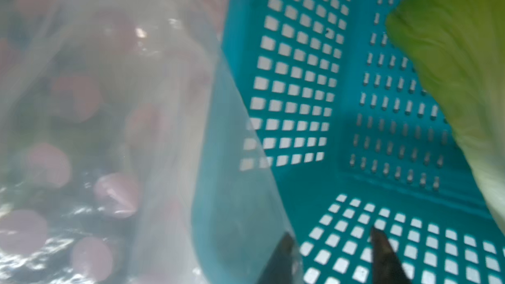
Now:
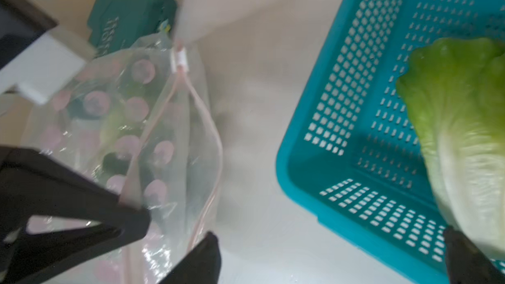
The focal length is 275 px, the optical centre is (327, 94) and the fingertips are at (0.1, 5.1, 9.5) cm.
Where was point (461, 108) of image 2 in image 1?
out of view
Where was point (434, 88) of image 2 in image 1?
[470, 18]
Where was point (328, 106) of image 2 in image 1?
[274, 96]
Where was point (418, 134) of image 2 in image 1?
[443, 107]
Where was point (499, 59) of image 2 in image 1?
out of view
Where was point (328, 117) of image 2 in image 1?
[280, 114]
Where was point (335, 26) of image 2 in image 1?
out of view
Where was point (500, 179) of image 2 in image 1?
out of view
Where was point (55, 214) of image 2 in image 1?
out of view
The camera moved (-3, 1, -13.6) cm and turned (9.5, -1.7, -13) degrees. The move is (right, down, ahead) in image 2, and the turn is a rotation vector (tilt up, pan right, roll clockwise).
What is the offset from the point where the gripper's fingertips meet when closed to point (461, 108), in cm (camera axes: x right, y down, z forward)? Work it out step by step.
Match in image 1: out of view, so can't triangulate
Depth by eye ≈ 23.8 cm
Right of the camera = (x - centre x) * depth / focal length = (461 - 327) * 23.8 / 275 = 11.6 cm
Down from the camera = (y - centre y) * depth / focal length = (108 - 94) * 23.8 / 275 = 1.2 cm
From the fingertips = (right, down, depth) - fingertips = (11.6, 1.2, 23.8) - (0.1, 5.1, 9.5) = (11.5, -3.9, 14.3) cm
Between the fingers? no
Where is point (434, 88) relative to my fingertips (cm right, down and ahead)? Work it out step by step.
Match in image 1: (470, 18)
Lens distortion: small
With the camera's turn undone = (470, 18) rotated by (-9.5, 1.7, 13) degrees = (486, 99)
Disparity in x = 486 - 434 = 52 px
Pixels from centre = 486 - 327 = 159 px
Depth = (focal length * move right - pixels from centre * move ahead) / disparity = (275 * (-3) - 159 * (-13.6)) / 52 = (-825 - (-2162.4)) / 52 = 1337.4 / 52 = 25.7 cm
Right of the camera = (x - centre x) * depth / focal length = (434 - 327) * 25.7 / 275 = 10.0 cm
Down from the camera = (y - centre y) * depth / focal length = (88 - 94) * 25.7 / 275 = -0.6 cm
From the fingertips = (right, down, depth) - fingertips = (10.0, -0.6, 25.7) - (0.1, 5.1, 9.5) = (9.9, -5.7, 16.2) cm
Between the fingers? no
